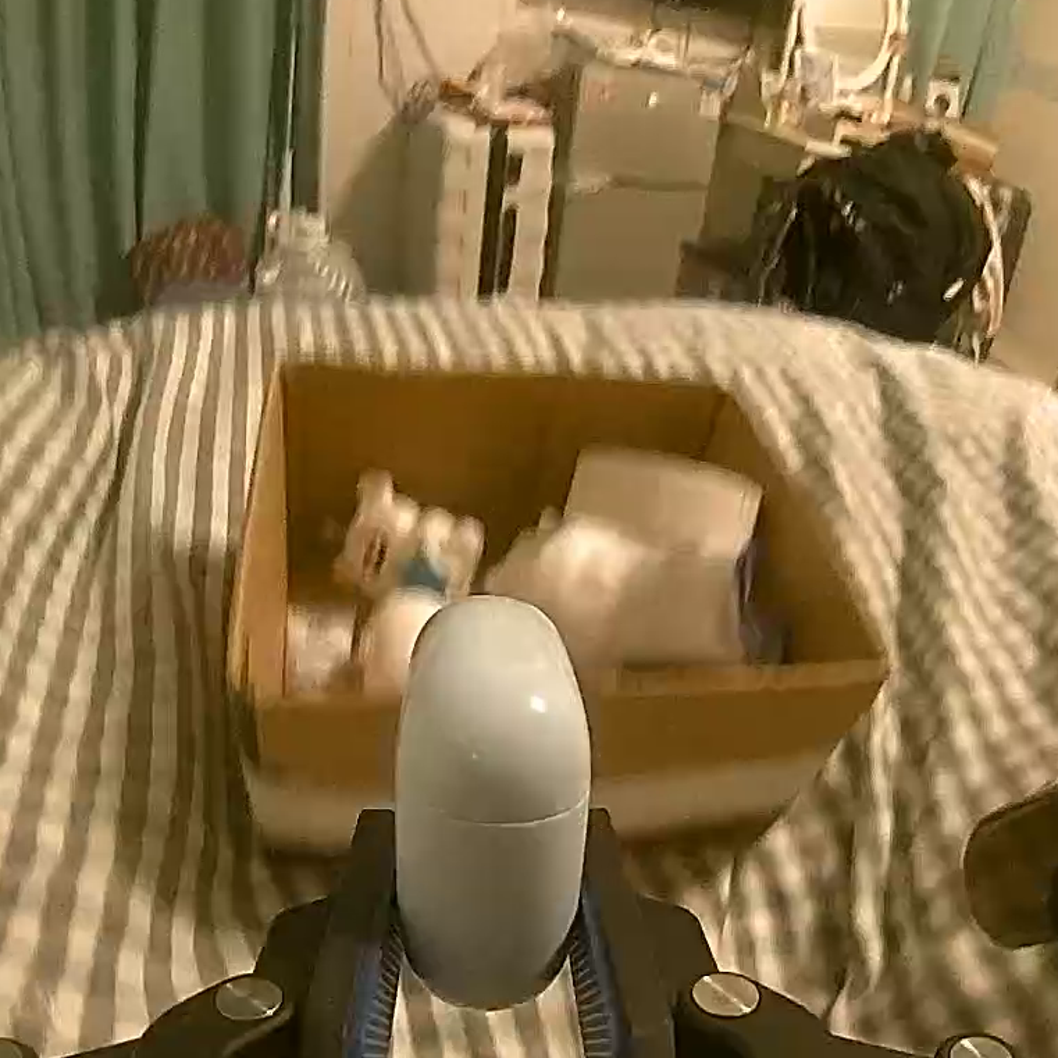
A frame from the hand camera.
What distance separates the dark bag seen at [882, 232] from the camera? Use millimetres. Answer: It's about 1291 millimetres away.
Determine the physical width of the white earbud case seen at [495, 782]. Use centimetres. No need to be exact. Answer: The white earbud case seen at [495, 782]: about 2 centimetres.
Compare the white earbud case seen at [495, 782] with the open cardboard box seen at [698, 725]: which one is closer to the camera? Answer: The white earbud case.
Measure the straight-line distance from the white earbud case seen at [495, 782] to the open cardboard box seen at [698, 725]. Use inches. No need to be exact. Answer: 8 inches
